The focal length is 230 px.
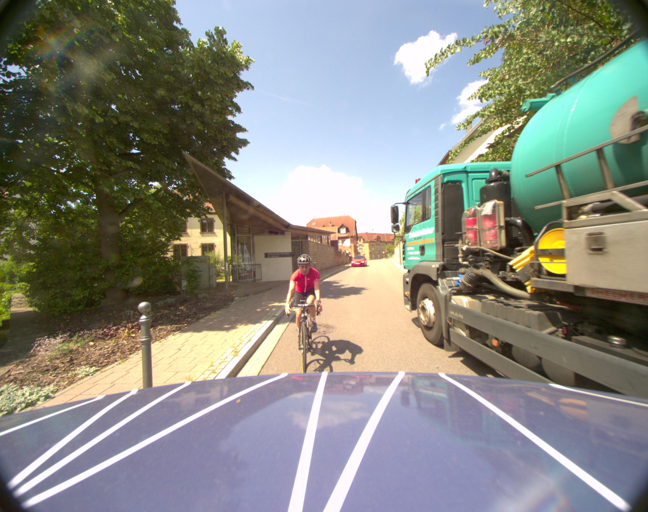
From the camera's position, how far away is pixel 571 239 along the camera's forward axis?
209 centimetres

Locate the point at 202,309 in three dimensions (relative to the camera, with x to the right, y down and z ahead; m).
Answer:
(-3.82, 1.58, 7.09)

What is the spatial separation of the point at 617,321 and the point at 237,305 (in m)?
7.77

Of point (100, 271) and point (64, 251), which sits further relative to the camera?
point (64, 251)

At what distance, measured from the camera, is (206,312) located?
667cm

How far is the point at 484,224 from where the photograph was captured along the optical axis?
112 inches

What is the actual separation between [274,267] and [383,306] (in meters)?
8.87

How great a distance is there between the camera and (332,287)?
11.8 m

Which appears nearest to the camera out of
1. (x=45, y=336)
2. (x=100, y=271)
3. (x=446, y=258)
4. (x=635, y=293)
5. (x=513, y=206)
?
(x=635, y=293)

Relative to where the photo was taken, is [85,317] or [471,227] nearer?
[471,227]

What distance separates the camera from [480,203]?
298 centimetres

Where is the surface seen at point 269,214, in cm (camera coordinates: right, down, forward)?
(-276, -215, 1121)

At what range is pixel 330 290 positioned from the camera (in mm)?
10931

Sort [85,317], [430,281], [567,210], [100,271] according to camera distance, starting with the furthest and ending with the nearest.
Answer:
[100,271], [85,317], [430,281], [567,210]

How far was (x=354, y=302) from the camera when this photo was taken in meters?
8.07

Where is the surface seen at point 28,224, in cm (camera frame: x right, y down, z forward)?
(-1242, -144, 951)

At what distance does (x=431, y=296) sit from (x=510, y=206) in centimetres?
189

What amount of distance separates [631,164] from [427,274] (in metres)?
2.61

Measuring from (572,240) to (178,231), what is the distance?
1508 centimetres

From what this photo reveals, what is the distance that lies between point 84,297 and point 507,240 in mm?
11010

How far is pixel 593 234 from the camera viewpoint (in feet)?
5.92

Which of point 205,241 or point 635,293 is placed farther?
point 205,241

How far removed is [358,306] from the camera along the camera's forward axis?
7.48 meters
